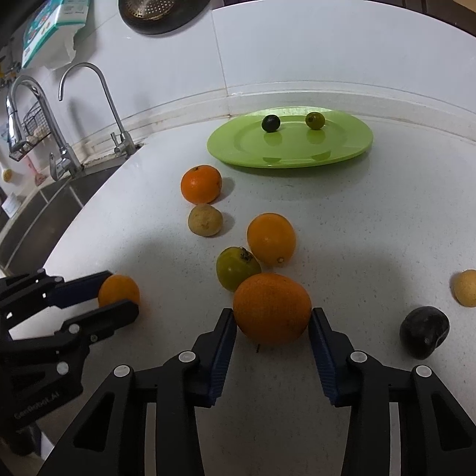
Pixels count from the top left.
what is distance of the big orange at (272, 308) to the camera Answer: 9.9 centimetres or so.
I'm about to grab the big orange at (272, 308). How wide is it? Answer: I'd put it at 3.7 centimetres.
For the green plate and the green fruit at (237, 264), which is farther from the camera? Answer: The green plate is farther.
Report the point-to-point distance between the big orange at (272, 308) and the green plate at (239, 143). Answer: Just about 25.2 centimetres.
